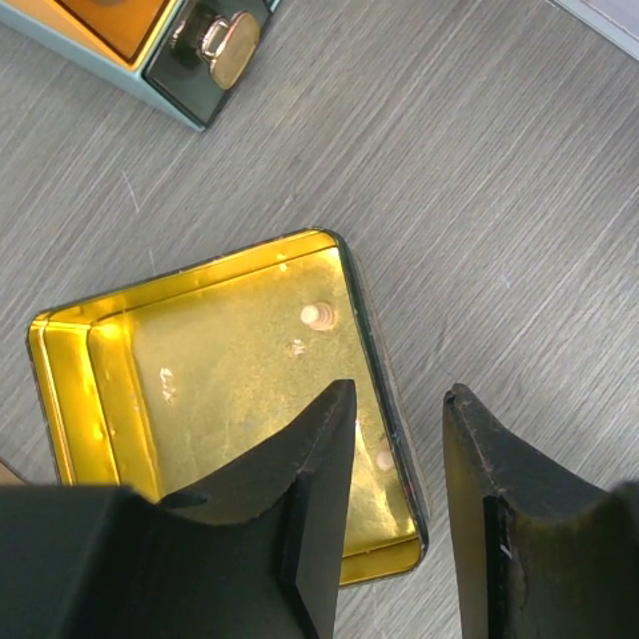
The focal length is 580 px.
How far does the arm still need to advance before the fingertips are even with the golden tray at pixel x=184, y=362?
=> About 4.5 in.
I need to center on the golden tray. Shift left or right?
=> Left.
